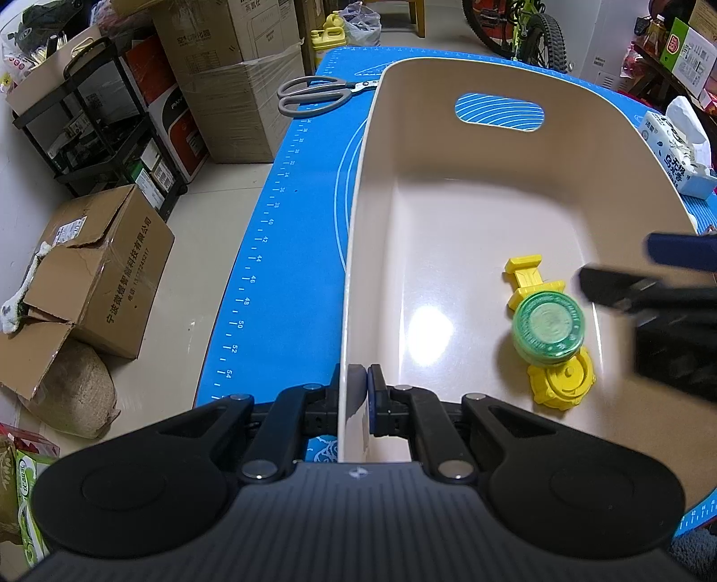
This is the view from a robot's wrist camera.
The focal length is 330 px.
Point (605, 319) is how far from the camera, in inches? Approx. 8.5 inches.
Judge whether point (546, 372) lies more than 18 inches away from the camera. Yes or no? No.
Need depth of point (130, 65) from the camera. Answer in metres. Approx. 0.569 metres.
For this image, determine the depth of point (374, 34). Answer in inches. Approx. 52.1 inches.
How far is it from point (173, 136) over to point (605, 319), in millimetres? Approx. 1125 millimetres.
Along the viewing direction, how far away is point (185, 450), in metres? Approx. 0.058 metres.
